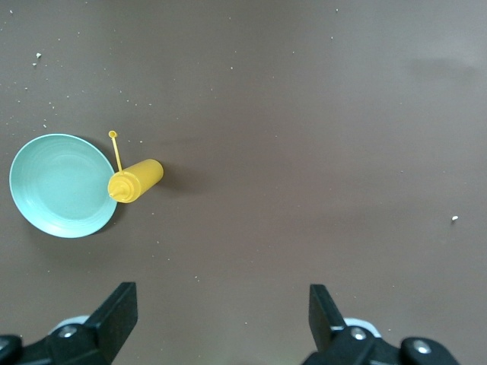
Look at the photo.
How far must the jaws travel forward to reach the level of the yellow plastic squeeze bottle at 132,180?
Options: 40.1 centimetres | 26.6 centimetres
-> 26.6 centimetres
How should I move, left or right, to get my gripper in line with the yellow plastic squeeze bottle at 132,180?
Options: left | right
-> left
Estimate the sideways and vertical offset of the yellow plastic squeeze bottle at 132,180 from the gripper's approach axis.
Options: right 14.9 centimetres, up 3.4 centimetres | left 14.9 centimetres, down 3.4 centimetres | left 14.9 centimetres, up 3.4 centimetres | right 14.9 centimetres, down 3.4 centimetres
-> left 14.9 centimetres, up 3.4 centimetres
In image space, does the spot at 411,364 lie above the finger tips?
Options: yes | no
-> no
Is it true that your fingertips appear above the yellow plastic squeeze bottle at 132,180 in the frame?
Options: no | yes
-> no
